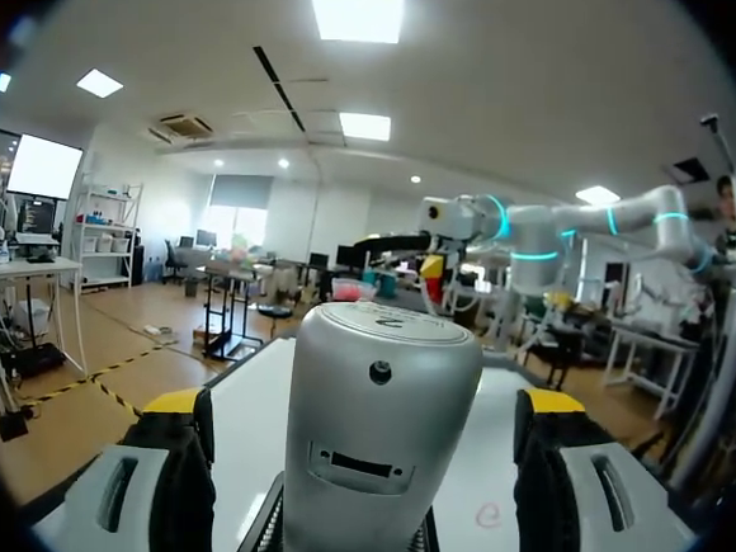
Can you estimate how far the spot at (467,98) is from the probe at (381,433)?
1: 1.92 meters
2: 3.94 meters
3: 2.75 meters
4: 1.34 meters
=> 3
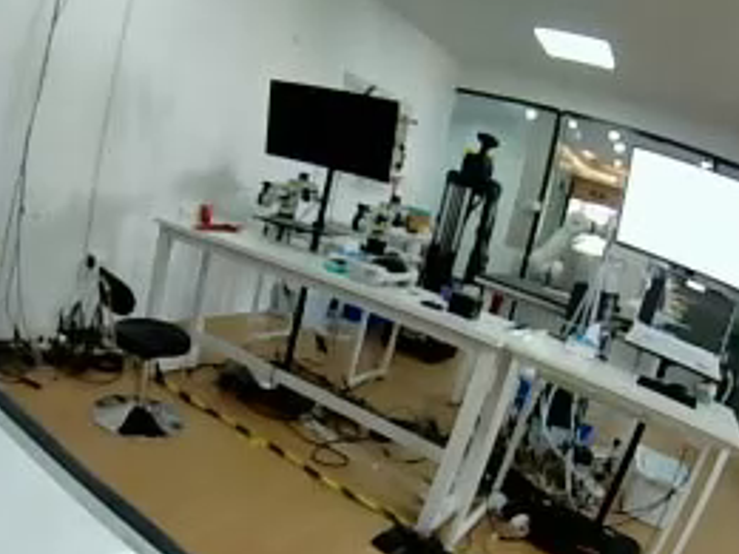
Can you estimate how far the spot at (407,379) is from the spot at (481,387)?
1: 0.84 meters
2: 1.87 meters
3: 1.26 meters
=> 2
